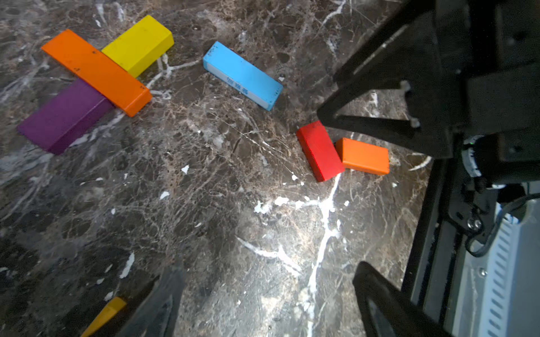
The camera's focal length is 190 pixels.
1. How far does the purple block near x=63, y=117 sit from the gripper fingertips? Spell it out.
twenty centimetres
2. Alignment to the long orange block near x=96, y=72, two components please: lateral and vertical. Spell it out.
left by fifteen centimetres, then up by eight centimetres
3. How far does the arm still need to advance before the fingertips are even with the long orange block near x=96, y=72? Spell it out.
thirteen centimetres
